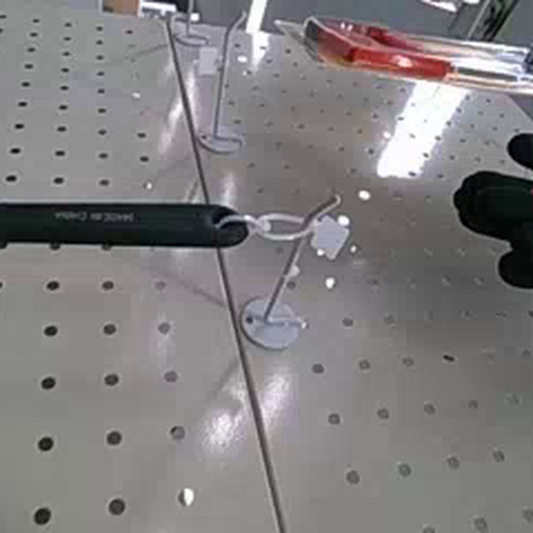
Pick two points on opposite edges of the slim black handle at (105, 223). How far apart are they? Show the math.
Actual size ≈ 1.5 cm
Edges: (105, 205), (105, 243)
Size in pixels = 243 − 205 = 38 px
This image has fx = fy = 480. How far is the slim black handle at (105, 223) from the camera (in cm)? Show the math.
Distance = focal length × actual size ÷ size in pixels = 480 × 1.5 ÷ 38 = 18.9 cm
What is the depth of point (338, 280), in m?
0.31
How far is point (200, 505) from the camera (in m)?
0.21
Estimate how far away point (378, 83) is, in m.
0.52
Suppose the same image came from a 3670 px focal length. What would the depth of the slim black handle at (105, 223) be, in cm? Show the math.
Distance = focal length × actual size ÷ size in pixels = 3670 × 1.5 ÷ 38 = 144.9 cm
